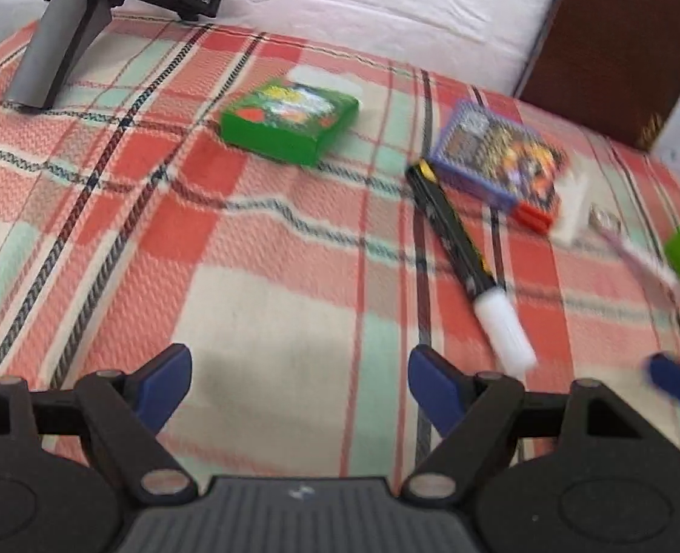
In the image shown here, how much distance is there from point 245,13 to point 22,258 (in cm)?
31.4

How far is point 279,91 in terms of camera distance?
257 mm

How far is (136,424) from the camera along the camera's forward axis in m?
0.075

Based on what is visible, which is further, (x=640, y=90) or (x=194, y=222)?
(x=640, y=90)

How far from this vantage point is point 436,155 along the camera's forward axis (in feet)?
0.873

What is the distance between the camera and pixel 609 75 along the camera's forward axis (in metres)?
0.354

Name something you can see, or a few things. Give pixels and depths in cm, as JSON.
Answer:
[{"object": "white cap", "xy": [506, 331], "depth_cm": 20.4}, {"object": "green card box", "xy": [290, 120], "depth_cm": 23.3}]

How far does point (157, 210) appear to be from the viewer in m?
0.209

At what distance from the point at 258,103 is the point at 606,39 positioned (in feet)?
1.092

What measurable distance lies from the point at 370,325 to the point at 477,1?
32.2 cm

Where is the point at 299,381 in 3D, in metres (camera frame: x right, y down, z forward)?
(-0.016, 0.043, 0.180)

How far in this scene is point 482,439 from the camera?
7.5 cm

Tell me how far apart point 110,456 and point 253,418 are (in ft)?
0.340

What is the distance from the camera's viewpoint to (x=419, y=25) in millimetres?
369

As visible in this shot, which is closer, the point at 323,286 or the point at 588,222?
the point at 323,286

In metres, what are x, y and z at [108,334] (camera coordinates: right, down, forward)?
(-0.096, 0.025, 0.170)

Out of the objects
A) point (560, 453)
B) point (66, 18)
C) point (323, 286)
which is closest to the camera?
point (560, 453)

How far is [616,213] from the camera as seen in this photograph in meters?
0.308
